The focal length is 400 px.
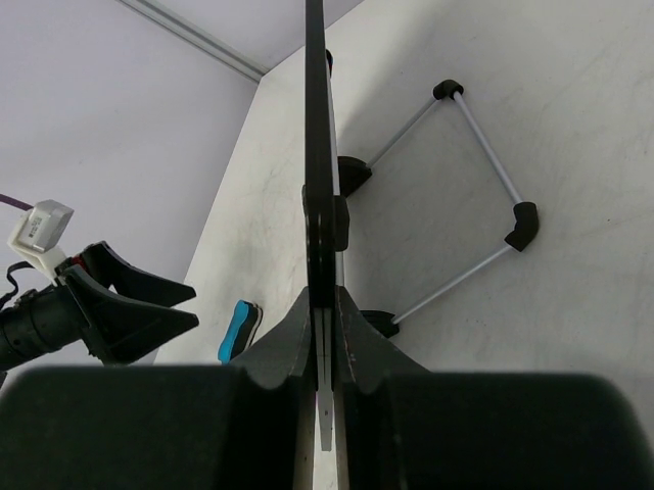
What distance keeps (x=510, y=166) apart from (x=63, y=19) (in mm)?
789

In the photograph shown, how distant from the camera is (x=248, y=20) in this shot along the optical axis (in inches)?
26.49

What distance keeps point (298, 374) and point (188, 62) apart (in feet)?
2.798

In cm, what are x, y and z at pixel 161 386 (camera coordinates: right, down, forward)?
(-1.4, 1.1, 3.2)

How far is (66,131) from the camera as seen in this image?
69.6 centimetres

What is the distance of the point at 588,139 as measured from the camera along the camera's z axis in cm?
20.1

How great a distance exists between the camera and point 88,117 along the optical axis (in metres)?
0.709

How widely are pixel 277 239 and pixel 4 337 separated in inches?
10.98

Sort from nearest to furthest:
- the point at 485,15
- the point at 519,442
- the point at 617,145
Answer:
the point at 519,442 < the point at 617,145 < the point at 485,15

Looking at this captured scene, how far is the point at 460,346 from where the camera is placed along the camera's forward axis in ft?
0.727

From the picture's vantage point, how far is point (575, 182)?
0.199 meters

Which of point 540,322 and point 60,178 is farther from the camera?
point 60,178

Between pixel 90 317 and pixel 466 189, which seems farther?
pixel 90 317

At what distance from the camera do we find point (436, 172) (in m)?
0.286

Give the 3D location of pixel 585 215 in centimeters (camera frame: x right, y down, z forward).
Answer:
(12.3, -1.7, 19.0)

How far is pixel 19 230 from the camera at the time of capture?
355 millimetres

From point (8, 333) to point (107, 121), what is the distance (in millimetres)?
489

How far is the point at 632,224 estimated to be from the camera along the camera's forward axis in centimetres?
17.2

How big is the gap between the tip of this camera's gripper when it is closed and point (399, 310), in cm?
13.2

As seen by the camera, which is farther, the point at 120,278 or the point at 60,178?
the point at 60,178

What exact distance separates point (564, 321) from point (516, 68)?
0.554 ft

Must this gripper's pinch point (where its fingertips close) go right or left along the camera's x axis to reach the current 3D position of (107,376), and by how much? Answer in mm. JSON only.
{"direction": "left", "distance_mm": 17}

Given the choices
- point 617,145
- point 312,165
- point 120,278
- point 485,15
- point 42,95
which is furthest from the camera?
point 42,95

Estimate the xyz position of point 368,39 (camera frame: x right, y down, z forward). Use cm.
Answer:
(4.6, -24.1, 45.2)

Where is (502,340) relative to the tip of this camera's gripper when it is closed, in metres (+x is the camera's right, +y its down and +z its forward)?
(0.090, 0.028, 0.053)

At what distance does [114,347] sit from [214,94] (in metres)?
0.607

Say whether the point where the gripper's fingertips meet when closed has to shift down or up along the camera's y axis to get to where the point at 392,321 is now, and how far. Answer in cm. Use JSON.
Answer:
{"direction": "down", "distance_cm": 3.0}
